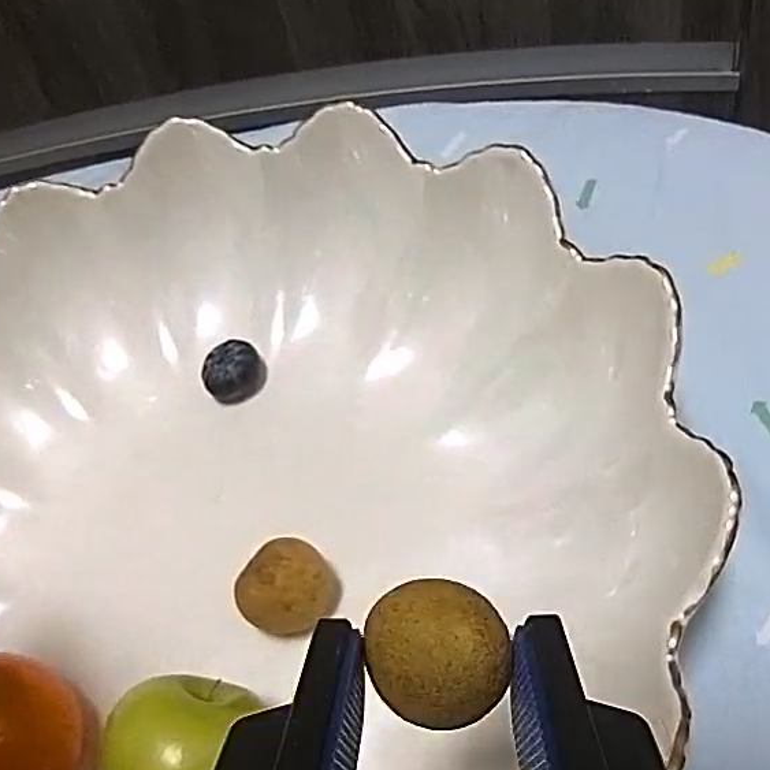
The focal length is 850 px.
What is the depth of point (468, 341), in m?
0.267
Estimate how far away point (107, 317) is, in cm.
29.1
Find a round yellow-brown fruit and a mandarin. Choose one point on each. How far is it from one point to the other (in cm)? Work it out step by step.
Round yellow-brown fruit: pixel (434, 638), depth ≈ 11.5 cm
Mandarin: pixel (8, 724), depth ≈ 20.1 cm
Gap in the image plane ≈ 12.9 cm
Depth gap = 20.1 − 11.5 = 8.6 cm
Distance = √(gap in the image plane² + depth gap²) = √(12.9² + 8.6²) = 15.5 cm
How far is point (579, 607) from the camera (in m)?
0.216
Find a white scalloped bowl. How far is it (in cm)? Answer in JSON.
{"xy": [464, 409], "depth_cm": 26.8}
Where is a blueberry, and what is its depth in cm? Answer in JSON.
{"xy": [235, 372], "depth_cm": 28.2}
